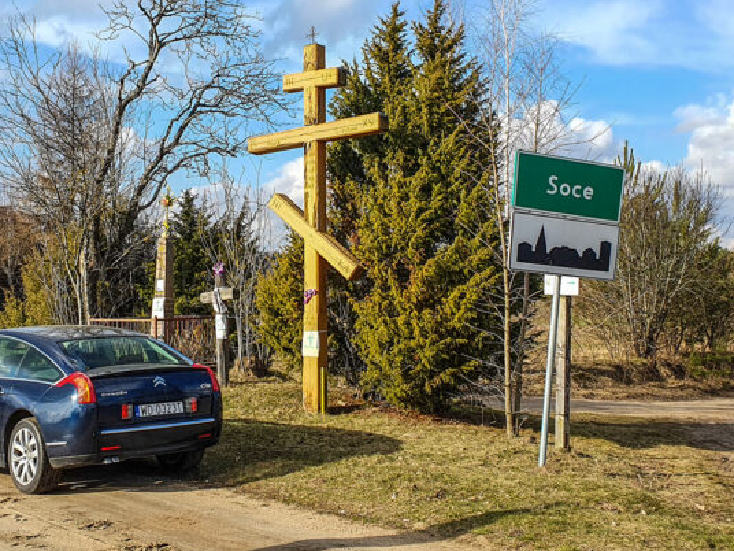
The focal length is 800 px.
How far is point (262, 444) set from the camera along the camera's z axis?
942cm

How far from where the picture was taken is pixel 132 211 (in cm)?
2107

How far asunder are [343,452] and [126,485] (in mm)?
2439

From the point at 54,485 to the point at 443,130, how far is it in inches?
292

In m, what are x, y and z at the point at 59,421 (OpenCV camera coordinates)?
(-2.76, 1.31, 7.02)

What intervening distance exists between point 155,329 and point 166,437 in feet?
22.6

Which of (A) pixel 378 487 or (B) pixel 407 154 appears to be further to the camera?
(B) pixel 407 154

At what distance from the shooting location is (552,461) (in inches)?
338

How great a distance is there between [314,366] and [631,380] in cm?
1264

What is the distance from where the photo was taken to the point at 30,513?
257 inches

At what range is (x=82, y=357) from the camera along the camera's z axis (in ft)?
24.7

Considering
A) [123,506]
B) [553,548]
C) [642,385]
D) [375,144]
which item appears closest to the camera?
[553,548]

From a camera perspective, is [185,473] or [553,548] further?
[185,473]

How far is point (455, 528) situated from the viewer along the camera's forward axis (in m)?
6.28

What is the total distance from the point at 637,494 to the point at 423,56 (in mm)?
7575

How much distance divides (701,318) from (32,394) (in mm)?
19951

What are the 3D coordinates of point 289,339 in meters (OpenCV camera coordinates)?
(-1.26, 1.03, 12.89)

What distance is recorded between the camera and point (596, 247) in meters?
8.22

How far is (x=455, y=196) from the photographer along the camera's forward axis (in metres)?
11.3

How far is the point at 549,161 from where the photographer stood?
26.2 ft

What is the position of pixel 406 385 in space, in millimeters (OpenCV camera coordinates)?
(509, 1460, 10699)

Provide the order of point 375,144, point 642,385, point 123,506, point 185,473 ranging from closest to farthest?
point 123,506 → point 185,473 → point 375,144 → point 642,385

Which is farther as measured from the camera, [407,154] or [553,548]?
[407,154]
